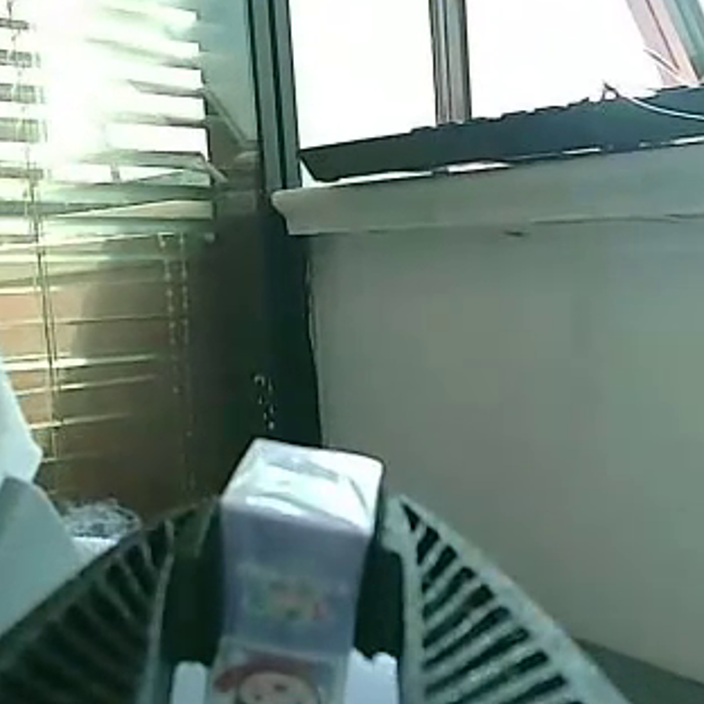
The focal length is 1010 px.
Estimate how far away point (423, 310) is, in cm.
65.5
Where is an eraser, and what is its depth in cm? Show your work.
Location: (283, 637)
Edge pixels: (216, 654), (345, 672)
Apparent span = √((345 − 216)² + (672 − 654)²) = 130 px
Actual span ≈ 1.6 cm
Depth = focal length × actual span ÷ apparent span = 1010 × 1.6 ÷ 130 = 12.4 cm
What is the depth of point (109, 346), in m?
0.706
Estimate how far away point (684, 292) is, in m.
0.502
